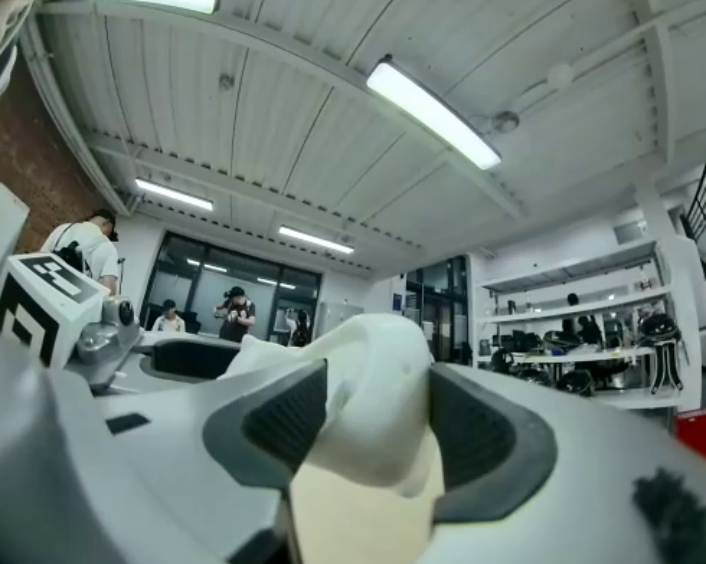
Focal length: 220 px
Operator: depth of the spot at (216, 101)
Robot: About 144.6 cm.
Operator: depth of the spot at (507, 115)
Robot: About 94.2 cm.
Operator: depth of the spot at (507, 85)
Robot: About 96.2 cm.
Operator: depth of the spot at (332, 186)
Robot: About 253.0 cm.
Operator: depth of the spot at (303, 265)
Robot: About 484.5 cm.
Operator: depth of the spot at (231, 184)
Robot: About 250.9 cm.
